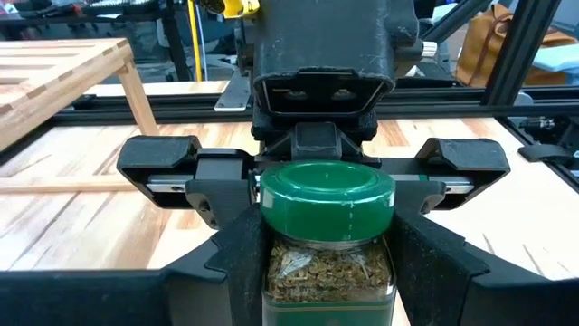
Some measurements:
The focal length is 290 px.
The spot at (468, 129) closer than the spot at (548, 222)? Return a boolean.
False
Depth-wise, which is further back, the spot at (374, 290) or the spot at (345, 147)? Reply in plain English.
In this photo, of the spot at (374, 290) and the spot at (345, 147), the more distant one is the spot at (345, 147).
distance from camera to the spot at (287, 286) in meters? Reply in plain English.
The camera is separated from the spot at (287, 286) by 0.082 m.
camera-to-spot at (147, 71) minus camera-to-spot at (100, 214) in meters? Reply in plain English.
From the viewpoint, the spot at (147, 71) is farther than the spot at (100, 214) by approximately 2.619 m.
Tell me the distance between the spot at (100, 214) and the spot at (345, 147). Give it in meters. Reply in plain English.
The distance of the spot at (100, 214) from the spot at (345, 147) is about 0.309 m.
